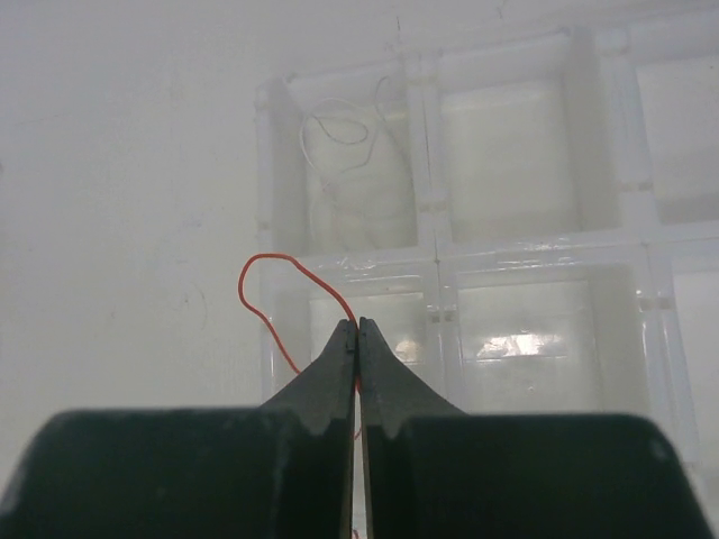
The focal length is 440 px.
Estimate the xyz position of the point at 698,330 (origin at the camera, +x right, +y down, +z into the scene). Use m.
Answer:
(0.237, 0.039, 0.305)

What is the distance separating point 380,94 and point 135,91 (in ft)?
0.845

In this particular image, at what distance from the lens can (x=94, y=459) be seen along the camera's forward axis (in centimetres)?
3.1

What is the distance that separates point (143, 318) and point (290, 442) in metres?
0.412

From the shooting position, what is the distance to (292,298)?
1.078ft

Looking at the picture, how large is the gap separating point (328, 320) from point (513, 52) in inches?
9.89

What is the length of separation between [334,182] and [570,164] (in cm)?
19.1

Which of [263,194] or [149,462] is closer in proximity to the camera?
[149,462]

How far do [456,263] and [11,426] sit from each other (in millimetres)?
437

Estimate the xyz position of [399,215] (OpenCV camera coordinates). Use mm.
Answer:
(32, -50, 362)

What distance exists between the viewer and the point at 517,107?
0.358 m

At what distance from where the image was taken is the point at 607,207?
0.273 metres

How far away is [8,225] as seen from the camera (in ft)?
1.460

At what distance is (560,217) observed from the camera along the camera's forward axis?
1.114ft

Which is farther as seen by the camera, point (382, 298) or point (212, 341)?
point (212, 341)

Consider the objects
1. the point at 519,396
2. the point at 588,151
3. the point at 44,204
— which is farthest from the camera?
the point at 44,204

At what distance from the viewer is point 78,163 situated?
1.443 feet

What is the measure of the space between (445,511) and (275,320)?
0.901 ft

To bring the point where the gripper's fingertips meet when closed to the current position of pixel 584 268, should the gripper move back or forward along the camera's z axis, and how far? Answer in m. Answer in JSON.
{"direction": "forward", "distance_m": 0.114}

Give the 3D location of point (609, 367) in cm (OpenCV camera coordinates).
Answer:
(17.0, 6.3, 29.8)

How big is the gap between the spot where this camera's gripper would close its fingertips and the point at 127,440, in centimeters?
11.8

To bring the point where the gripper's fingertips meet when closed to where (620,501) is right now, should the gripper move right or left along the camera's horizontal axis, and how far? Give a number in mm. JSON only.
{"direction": "right", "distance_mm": 19}

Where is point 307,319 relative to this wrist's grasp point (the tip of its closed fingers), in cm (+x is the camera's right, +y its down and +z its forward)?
(-4.2, 1.8, 20.7)

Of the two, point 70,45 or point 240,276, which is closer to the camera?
point 240,276

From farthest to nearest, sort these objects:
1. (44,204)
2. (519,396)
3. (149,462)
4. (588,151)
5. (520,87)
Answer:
(44,204), (520,87), (519,396), (588,151), (149,462)

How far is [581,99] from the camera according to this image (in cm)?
30.4

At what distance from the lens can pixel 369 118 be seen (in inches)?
14.87
